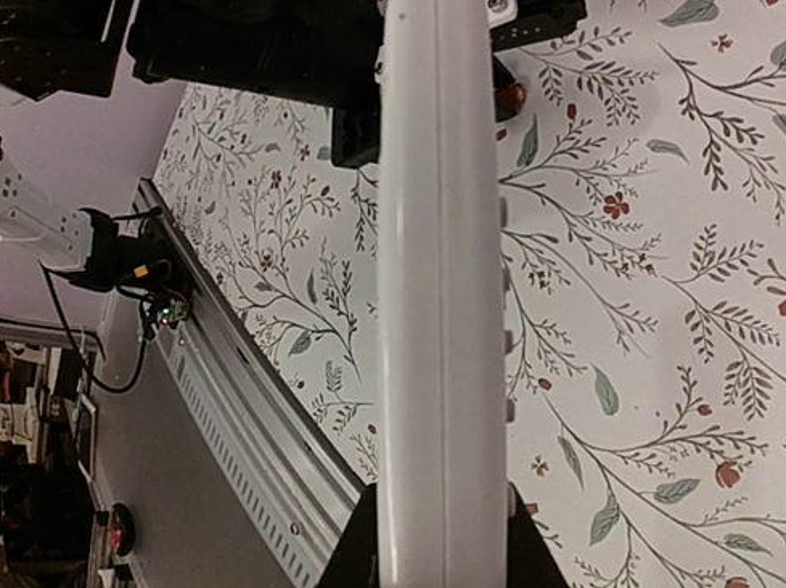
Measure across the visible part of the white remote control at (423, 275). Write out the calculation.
Actual span ≈ 1.6 cm
Edge pixels: (377, 275), (504, 276)
Apparent span = √((504 - 377)² + (276 - 275)²) = 127 px
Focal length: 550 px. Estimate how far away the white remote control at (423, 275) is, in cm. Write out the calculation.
Distance = focal length · actual span / apparent span = 550 · 1.6 / 127 = 6.9 cm
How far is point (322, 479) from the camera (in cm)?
37.6
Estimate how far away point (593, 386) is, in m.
0.259
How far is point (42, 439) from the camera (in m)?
1.104
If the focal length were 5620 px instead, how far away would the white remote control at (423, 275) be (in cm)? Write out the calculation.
Distance = focal length · actual span / apparent span = 5620 · 1.6 / 127 = 70.8 cm
